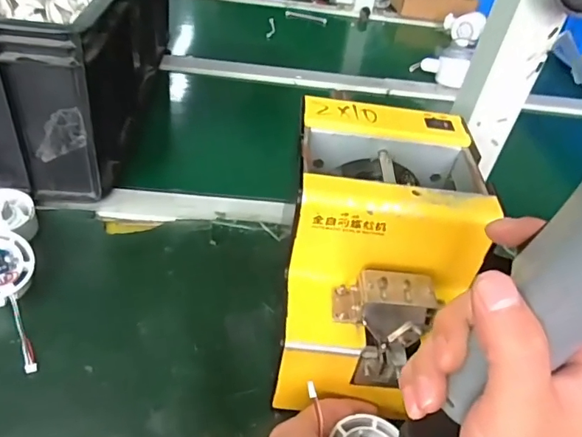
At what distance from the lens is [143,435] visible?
0.305 metres

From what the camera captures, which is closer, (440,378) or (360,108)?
(440,378)

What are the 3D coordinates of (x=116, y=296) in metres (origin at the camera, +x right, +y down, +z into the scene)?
(-0.140, 0.062, 0.391)

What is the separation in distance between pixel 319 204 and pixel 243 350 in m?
0.142

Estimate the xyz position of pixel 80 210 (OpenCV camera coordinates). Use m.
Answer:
(-0.196, -0.008, 0.454)

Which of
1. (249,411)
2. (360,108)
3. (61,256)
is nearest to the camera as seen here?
(249,411)

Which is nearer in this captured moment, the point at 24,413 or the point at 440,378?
the point at 440,378

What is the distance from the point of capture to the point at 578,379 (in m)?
0.186

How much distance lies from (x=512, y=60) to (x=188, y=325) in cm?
31.8

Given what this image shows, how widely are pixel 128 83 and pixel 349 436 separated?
0.436 m

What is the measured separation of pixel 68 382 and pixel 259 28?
2.607 ft

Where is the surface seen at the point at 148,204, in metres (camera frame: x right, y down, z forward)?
(-0.138, -0.014, 0.473)

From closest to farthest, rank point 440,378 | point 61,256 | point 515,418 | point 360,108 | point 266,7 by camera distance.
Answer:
point 515,418, point 440,378, point 360,108, point 61,256, point 266,7

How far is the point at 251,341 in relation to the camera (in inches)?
14.56

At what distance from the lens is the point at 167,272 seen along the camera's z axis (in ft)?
1.355

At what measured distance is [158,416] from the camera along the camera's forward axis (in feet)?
1.038

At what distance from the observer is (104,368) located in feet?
1.122

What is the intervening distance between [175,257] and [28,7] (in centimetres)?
33.4

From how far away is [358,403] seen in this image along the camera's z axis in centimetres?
30.6

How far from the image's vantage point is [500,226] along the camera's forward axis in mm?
209

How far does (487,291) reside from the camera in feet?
0.586

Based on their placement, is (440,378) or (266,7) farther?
(266,7)

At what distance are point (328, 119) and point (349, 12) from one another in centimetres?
72.7
